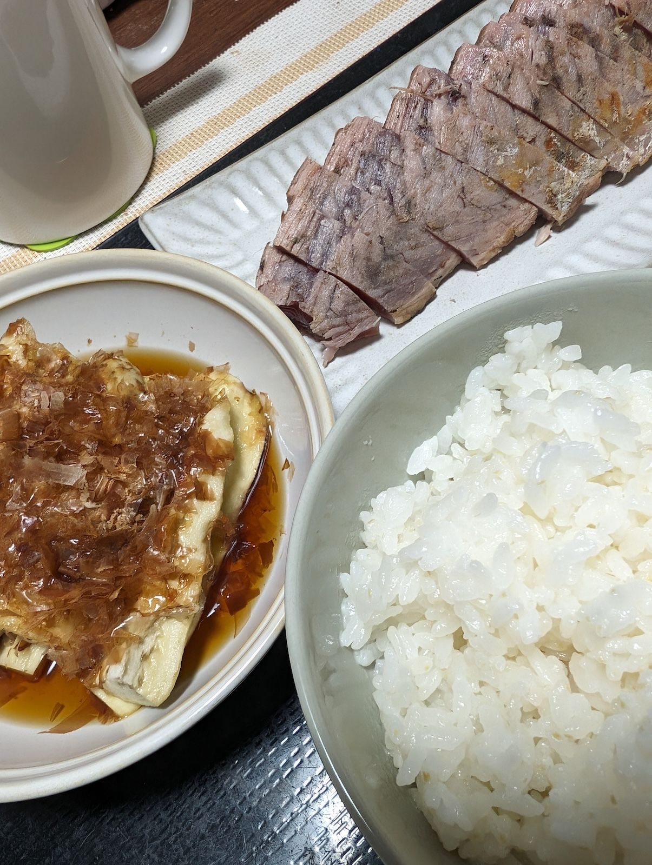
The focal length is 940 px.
Q: What's the range from the camera to the green base of pitcher (inches)?
A: 13.9 inches
